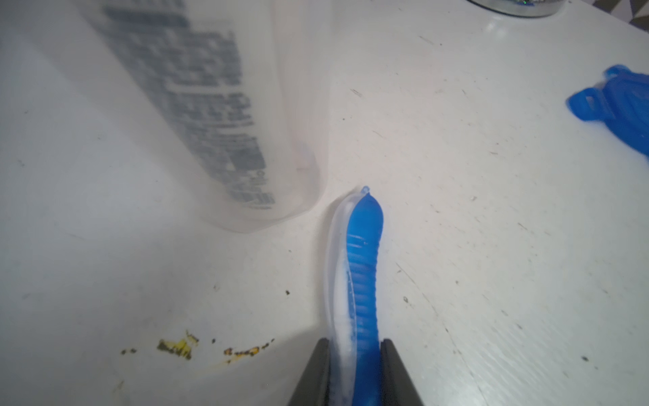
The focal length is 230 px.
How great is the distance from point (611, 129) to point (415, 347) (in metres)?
0.224

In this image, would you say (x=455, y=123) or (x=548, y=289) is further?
(x=455, y=123)

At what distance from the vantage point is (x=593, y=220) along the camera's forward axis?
0.457 ft

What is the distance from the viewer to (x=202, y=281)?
106mm

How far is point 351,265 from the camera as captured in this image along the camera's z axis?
0.103 meters

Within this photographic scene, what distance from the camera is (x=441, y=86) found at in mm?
183

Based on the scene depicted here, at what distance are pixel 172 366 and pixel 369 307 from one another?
8.4cm

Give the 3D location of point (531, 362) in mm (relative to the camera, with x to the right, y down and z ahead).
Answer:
(85, 61, 103)

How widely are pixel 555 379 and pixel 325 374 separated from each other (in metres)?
0.105

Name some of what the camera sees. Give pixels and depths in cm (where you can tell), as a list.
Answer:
- open clear cup (309, 105)
- blue toothbrush (363, 268): 10.5 cm

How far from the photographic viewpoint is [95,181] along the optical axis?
0.405 feet

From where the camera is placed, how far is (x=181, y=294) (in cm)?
10.3

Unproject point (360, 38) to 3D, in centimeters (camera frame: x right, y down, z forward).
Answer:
(1.4, -14.9, 20.1)

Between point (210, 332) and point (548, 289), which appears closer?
point (210, 332)

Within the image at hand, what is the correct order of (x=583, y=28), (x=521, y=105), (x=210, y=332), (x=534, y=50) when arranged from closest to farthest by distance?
(x=210, y=332), (x=521, y=105), (x=534, y=50), (x=583, y=28)

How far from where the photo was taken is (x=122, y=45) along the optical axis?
4.7 centimetres

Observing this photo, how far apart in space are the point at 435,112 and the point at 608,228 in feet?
0.414

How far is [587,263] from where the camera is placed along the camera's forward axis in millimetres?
127
